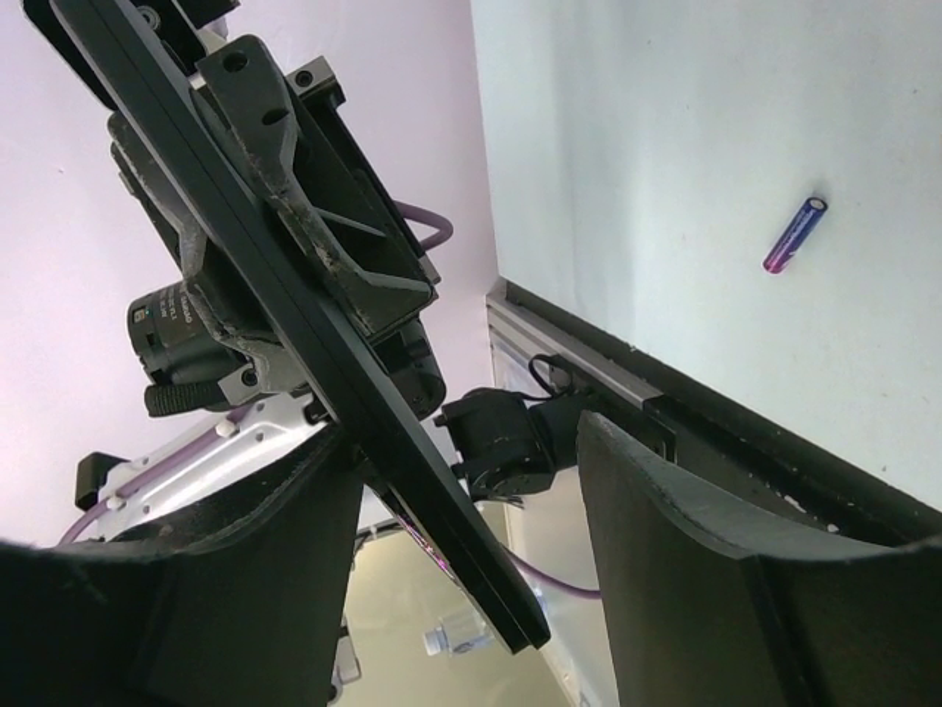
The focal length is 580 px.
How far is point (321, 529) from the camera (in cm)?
10.3
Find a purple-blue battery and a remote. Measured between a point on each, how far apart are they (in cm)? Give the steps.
Purple-blue battery: at (795, 234), depth ≈ 27.4 cm
Remote: at (317, 346), depth ≈ 10.7 cm
Gap across the image ≈ 19.1 cm
Depth gap = 27.4 - 10.7 = 16.7 cm
Total distance = √(gap across the image² + depth gap²) = √(19.1² + 16.7²) = 25.4 cm
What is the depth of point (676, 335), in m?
0.399
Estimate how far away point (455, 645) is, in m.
0.805
